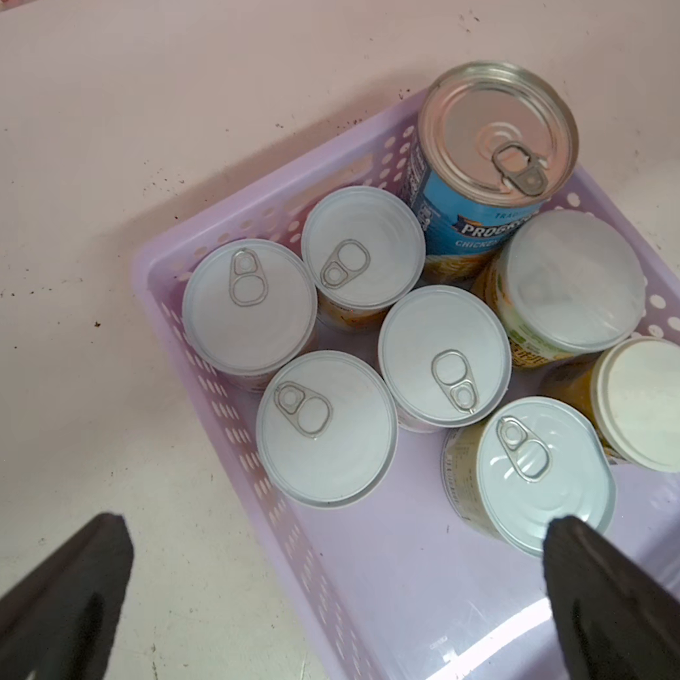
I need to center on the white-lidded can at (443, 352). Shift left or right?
right
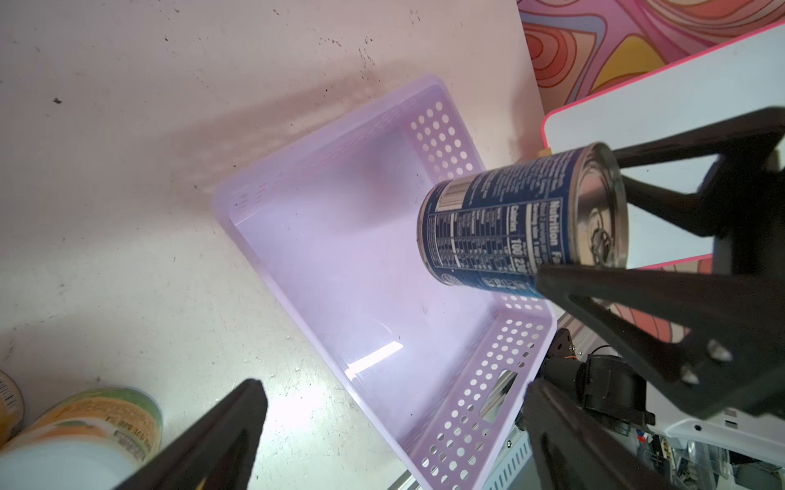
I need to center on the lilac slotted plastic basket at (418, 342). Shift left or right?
right
